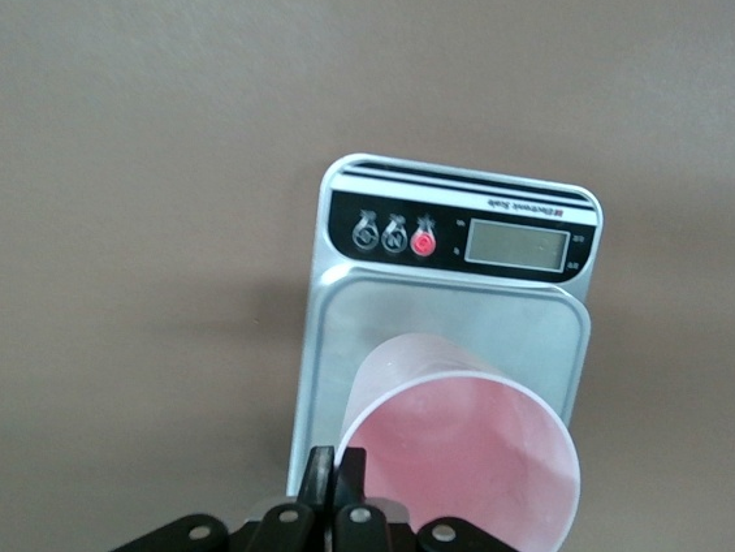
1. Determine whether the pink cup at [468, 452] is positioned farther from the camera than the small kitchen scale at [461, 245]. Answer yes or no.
no
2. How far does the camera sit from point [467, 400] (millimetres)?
225 millimetres
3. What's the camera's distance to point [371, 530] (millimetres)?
111 millimetres
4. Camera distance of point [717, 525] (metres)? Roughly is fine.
0.34 metres
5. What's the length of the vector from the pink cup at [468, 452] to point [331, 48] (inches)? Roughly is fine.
8 inches
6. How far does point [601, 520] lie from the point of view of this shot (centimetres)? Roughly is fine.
33 centimetres
